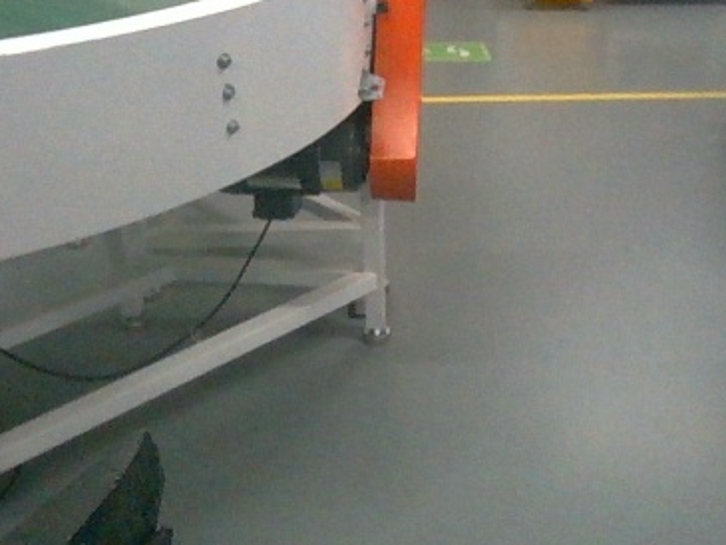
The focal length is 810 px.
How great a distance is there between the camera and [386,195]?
1465mm

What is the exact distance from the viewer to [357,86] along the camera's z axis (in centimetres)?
137.4

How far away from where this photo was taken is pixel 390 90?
142.0 centimetres

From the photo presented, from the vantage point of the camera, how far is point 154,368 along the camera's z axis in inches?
58.99

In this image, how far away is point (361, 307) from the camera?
1.926m

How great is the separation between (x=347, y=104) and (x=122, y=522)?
128.3 centimetres

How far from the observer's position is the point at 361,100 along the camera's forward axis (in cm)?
140.6

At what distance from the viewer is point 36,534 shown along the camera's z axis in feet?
0.272

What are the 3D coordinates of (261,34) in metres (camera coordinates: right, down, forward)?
(-0.135, -0.322, 1.092)

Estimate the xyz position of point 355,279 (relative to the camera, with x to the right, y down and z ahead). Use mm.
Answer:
(-15, 14, 1745)

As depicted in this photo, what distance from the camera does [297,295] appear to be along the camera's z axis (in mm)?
1856

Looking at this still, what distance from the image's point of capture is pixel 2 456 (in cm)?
133.3

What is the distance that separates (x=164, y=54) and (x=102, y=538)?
0.974 meters

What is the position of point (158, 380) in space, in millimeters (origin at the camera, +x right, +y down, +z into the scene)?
(-368, 196, 1489)
